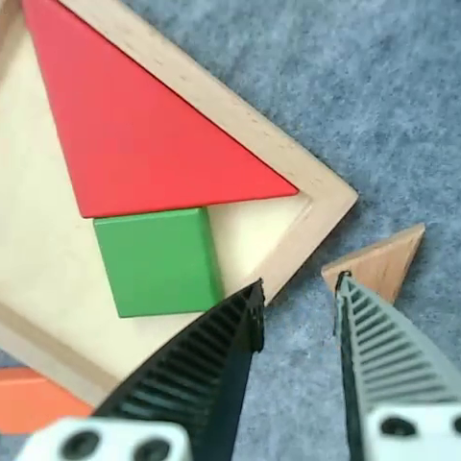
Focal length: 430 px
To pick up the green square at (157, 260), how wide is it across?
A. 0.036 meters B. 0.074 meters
A. 0.036 meters
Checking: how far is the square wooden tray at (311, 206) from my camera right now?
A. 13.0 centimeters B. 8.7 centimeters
A. 13.0 centimeters
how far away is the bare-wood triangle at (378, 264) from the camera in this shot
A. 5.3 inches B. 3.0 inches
A. 5.3 inches
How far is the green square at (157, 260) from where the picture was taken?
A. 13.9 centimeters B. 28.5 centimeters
A. 13.9 centimeters
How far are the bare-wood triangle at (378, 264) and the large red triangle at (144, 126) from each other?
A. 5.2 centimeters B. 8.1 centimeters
B. 8.1 centimeters
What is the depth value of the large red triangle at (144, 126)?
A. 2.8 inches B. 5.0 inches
B. 5.0 inches
